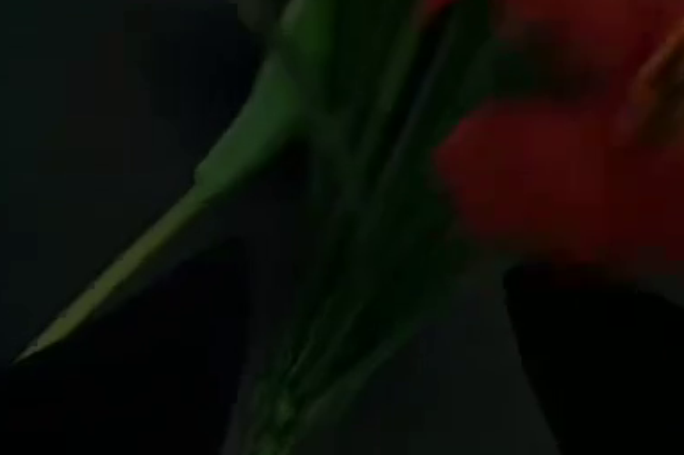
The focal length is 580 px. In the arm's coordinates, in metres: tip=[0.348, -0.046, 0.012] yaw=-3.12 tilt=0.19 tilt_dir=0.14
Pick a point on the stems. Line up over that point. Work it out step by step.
Stems: pixel (324, 314)
Going straight down, the gripper lands at: (386, 245)
Gap right in the image ~ -0.012 m
Gap up in the image ~ -0.018 m
Image right, in the arm's axes = (cos(yaw), sin(yaw)) = (cos(-3.12), sin(-3.12)) = (-1.000, -0.022)
Image up, in the arm's axes = (-sin(yaw), cos(yaw)) = (0.022, -1.000)
Move = gap right * image right + gap up * image up = -0.012 * (-1.000, -0.022) + (-0.018) * (0.022, -1.000) = (0.012, 0.018) m
Goal = tip + move = (0.348, -0.046) + (0.012, 0.018) = (0.360, -0.028) m
Distance to move = sqrt(0.012**2 + 0.018**2) = 0.022 m
Lined up before the move (within 0.02 m)? 0.022 >= 0.02, so no
